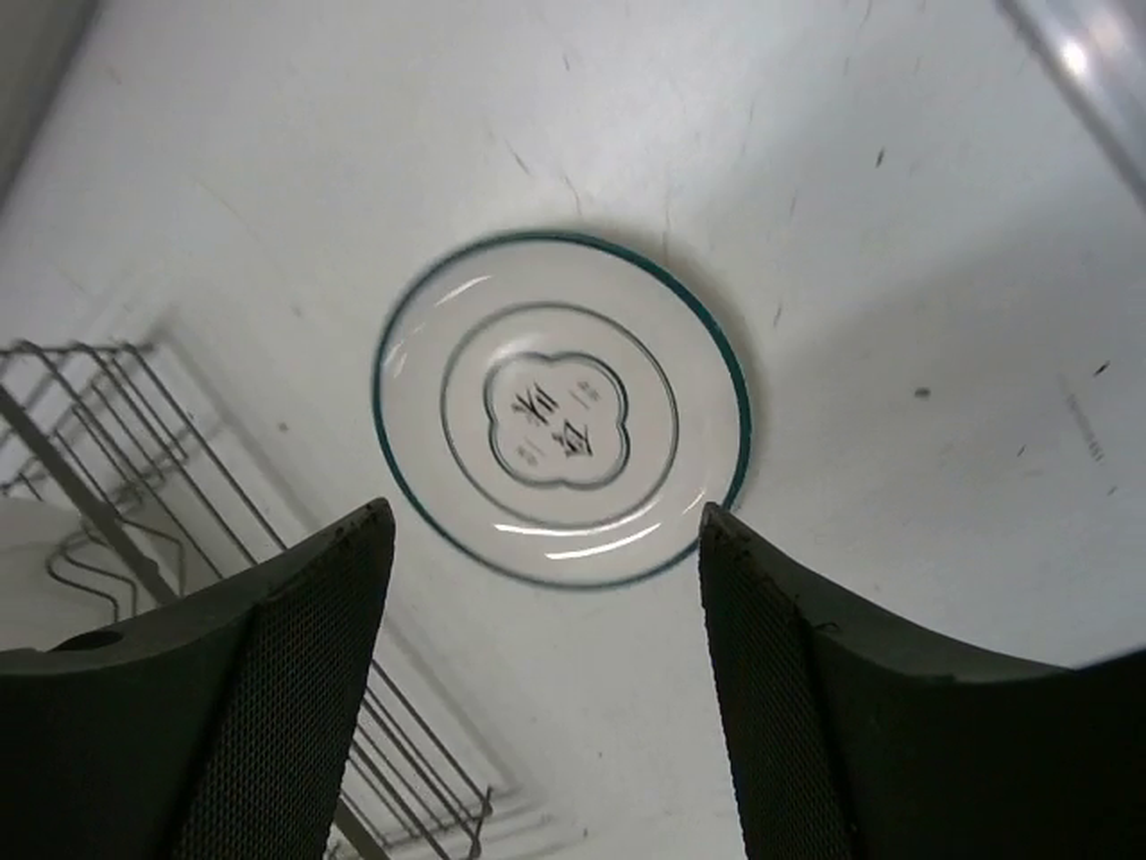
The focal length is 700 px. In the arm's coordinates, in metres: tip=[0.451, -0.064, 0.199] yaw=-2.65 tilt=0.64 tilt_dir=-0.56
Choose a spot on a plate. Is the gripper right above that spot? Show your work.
Plate: at (563, 416)
Where the gripper would land: (706, 345)
Error right in the image ≈ -0.068 m
Error up in the image ≈ -0.041 m
Image right, in the arm's axes = (cos(yaw), sin(yaw)) = (cos(-2.65), sin(-2.65)) = (-0.882, -0.472)
Image up, in the arm's axes = (-sin(yaw), cos(yaw)) = (0.472, -0.882)
Move = error right × image right + error up × image up = -0.068 × (-0.882, -0.472) + (-0.041) × (0.472, -0.882) = (0.041, 0.068) m
Goal = tip + move = (0.451, -0.064) + (0.041, 0.068) = (0.492, 0.004) m
Length of the move = √(0.041² + 0.068²) = 0.079 m
Lined up (within 0.02 m)? 0.079 ≥ 0.02, so no
